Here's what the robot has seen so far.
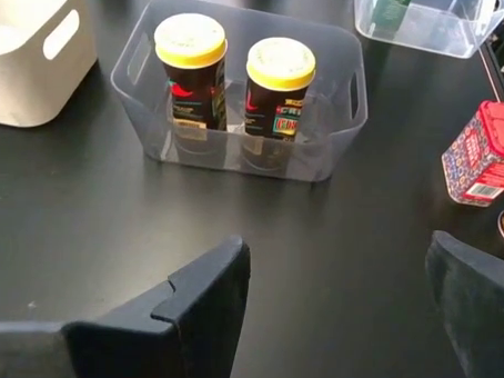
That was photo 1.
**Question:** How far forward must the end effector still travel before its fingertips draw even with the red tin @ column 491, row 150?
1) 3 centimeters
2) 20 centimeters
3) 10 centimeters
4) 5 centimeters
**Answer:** 2

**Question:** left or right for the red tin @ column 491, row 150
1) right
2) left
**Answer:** 1

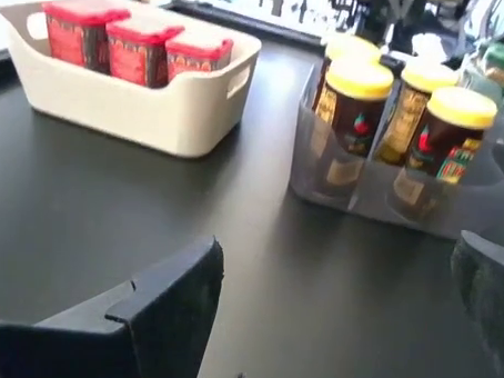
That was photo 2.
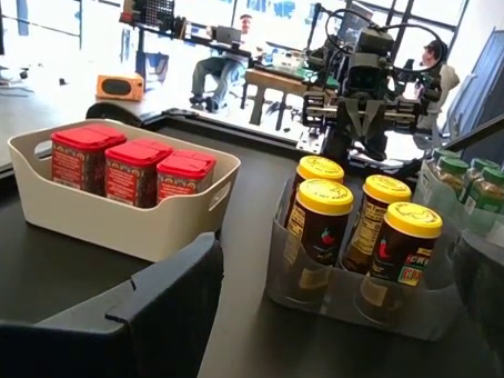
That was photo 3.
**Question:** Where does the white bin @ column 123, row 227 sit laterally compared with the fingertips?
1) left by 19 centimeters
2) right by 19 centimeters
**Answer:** 1

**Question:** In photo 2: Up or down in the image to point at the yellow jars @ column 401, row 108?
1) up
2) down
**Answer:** 1

